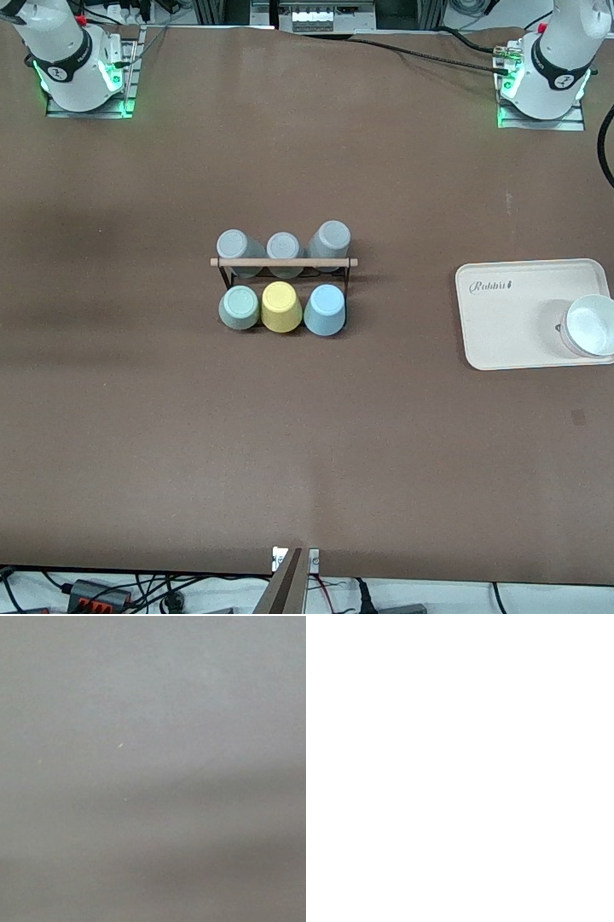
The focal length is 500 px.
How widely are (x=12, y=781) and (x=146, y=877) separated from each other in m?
0.178

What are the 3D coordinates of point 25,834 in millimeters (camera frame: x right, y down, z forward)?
(-138, 73, 564)

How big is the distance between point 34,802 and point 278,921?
0.987 feet

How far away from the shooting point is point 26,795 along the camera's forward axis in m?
0.559

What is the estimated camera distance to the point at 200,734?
0.532 metres

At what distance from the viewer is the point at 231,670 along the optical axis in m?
0.522

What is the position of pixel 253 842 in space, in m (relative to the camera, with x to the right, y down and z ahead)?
(0.111, 0.081, 0.537)

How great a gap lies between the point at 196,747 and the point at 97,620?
164 mm

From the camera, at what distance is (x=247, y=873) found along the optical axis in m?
0.541

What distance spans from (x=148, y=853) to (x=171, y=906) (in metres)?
0.066

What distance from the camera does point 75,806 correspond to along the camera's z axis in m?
0.554

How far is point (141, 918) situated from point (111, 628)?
315 mm

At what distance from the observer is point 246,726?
1.725 feet

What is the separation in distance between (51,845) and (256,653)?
30.1 centimetres

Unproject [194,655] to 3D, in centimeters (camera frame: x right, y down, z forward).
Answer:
(4.4, -11.7, 52.5)

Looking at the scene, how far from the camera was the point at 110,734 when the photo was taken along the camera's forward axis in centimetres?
54.2

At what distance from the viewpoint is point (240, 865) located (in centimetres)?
54.1

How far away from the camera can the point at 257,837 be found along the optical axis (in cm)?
53.6
